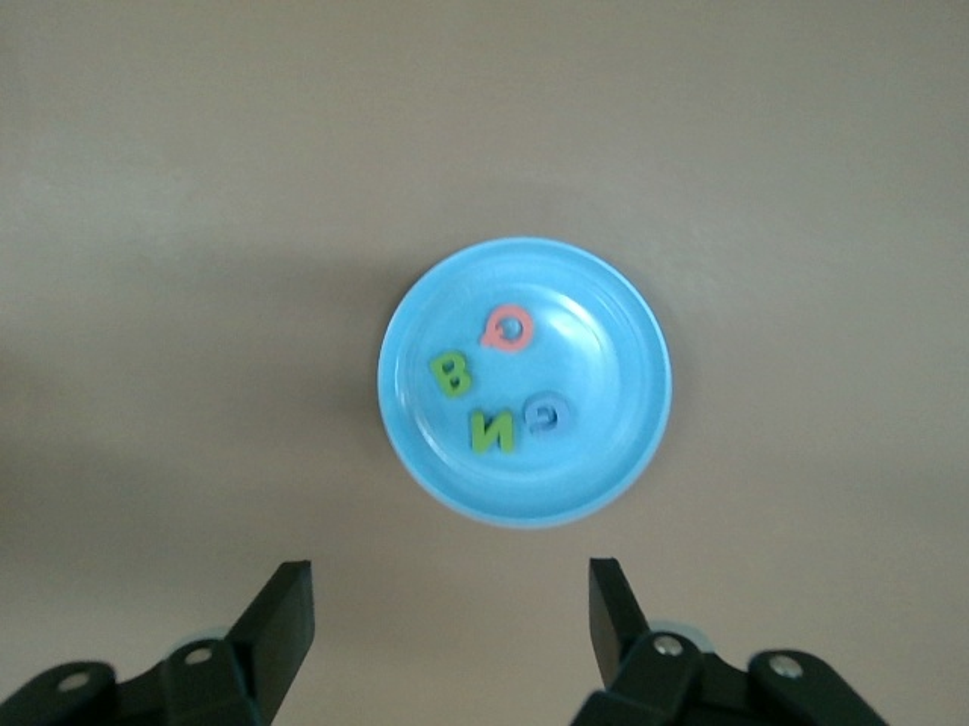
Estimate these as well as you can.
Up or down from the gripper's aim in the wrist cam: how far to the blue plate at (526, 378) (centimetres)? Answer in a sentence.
To line the gripper up with the blue plate in its own frame, it must move 2.1 cm up.

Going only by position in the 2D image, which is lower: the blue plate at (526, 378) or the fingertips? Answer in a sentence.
The fingertips are lower in the 2D image.

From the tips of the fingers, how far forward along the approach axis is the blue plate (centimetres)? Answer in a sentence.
The along-axis distance from the fingertips to the blue plate works out to 25.5 cm.

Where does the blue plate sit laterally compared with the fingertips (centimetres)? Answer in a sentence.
The TCP must translate sideways to align with the blue plate, by 4.0 cm right.

